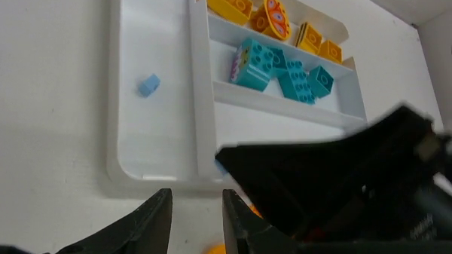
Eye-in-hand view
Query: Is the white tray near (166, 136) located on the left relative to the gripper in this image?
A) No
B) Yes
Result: B
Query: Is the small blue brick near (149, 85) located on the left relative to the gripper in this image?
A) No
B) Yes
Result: B
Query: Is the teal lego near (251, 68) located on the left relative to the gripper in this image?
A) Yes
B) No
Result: B
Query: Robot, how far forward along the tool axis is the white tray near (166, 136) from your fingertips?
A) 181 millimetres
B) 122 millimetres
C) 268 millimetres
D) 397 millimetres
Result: B
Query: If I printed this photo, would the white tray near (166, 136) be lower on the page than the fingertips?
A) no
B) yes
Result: A
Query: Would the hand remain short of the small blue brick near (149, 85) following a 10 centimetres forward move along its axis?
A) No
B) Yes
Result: B
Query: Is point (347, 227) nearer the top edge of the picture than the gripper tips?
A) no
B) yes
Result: A
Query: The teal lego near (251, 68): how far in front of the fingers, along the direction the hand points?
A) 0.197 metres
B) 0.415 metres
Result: A
